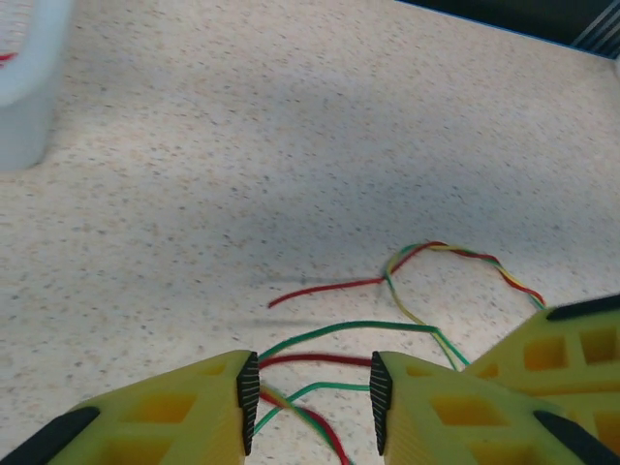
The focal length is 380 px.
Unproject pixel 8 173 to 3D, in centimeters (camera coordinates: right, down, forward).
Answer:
(-19.0, -3.7, 23.5)

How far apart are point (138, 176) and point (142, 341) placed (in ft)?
0.364

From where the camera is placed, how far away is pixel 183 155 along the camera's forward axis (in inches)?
10.77

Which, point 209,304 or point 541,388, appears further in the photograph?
point 209,304

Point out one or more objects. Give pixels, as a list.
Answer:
- red cable (315, 357)

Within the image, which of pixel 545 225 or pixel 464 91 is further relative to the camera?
pixel 464 91

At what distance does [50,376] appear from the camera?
0.197 meters

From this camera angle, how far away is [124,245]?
23.6cm

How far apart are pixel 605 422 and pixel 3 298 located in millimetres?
263

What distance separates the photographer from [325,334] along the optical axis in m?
0.247

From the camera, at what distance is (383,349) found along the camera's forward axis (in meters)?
0.253

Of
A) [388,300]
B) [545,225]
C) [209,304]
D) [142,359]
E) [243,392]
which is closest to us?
[243,392]

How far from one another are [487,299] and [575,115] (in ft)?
0.968

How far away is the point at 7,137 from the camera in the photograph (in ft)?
0.611

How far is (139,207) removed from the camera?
0.248 metres

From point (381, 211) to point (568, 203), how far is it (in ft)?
0.687

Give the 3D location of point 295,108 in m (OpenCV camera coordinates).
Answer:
(-0.012, -0.105, 0.322)

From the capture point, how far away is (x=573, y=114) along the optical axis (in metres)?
0.437
